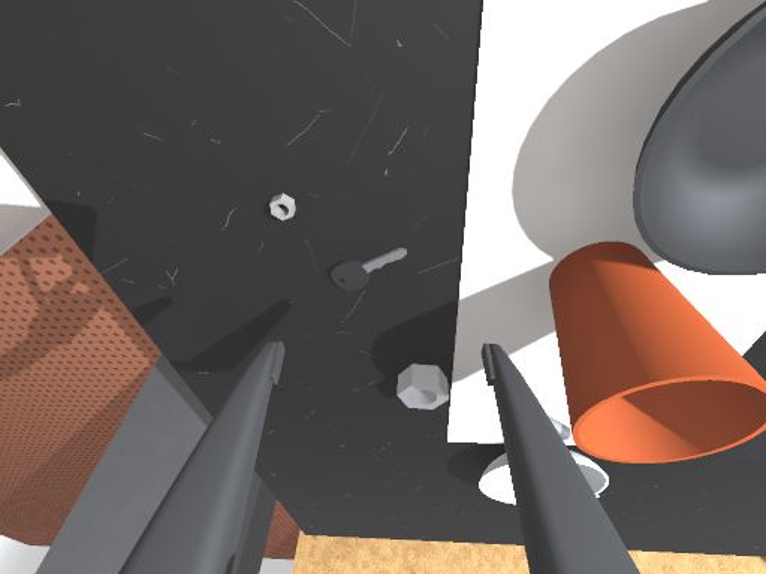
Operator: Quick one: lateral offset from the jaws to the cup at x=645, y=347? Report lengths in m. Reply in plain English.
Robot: Should be 0.115 m to the right.
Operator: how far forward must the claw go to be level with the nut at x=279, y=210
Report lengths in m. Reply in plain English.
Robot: 0.109 m.
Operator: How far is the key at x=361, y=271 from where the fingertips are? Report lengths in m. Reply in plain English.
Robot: 0.122 m away.
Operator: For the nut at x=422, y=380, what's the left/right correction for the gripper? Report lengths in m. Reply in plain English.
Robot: Roughly 0.032 m to the right.
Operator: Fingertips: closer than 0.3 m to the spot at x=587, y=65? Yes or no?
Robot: Yes
